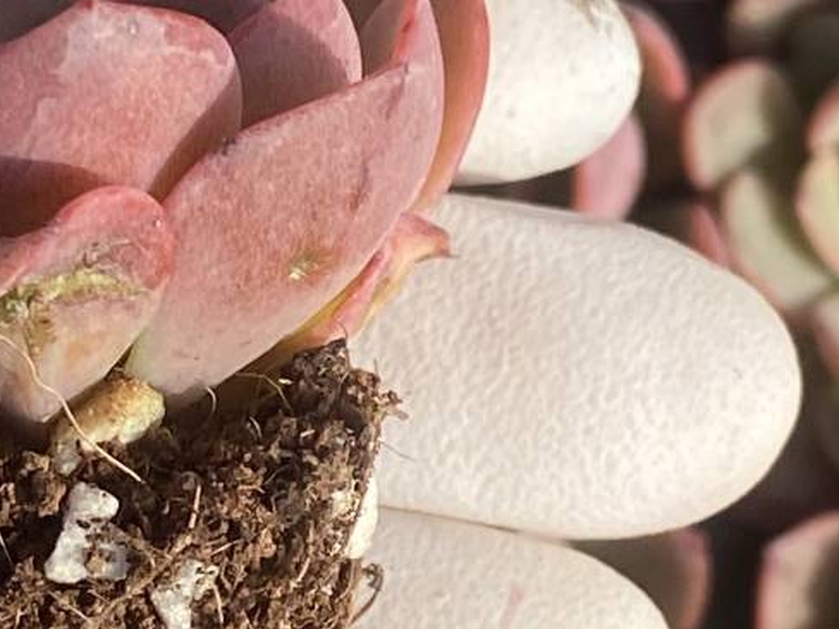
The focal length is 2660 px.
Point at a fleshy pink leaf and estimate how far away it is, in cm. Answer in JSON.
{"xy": [294, 205], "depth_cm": 14.3}
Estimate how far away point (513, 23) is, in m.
0.185
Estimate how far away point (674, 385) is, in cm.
18.7
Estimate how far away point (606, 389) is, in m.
0.187
